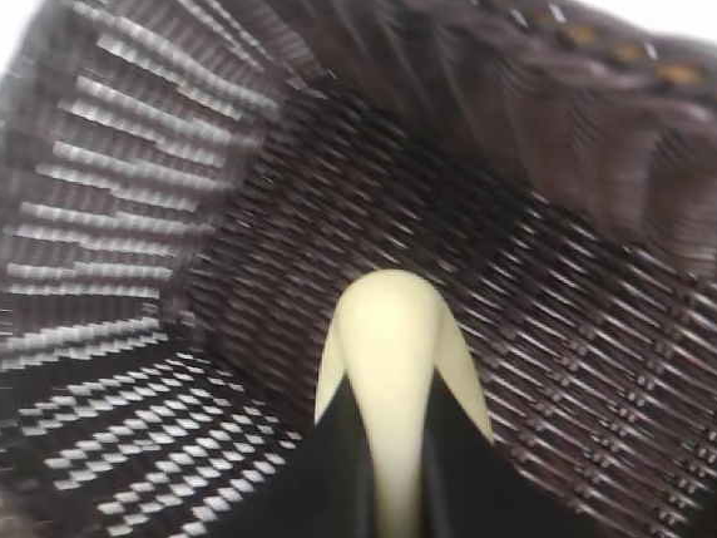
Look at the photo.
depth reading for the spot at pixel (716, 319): 186 millimeters
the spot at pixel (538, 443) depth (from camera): 203 millimeters
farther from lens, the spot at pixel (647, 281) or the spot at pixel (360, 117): The spot at pixel (360, 117)
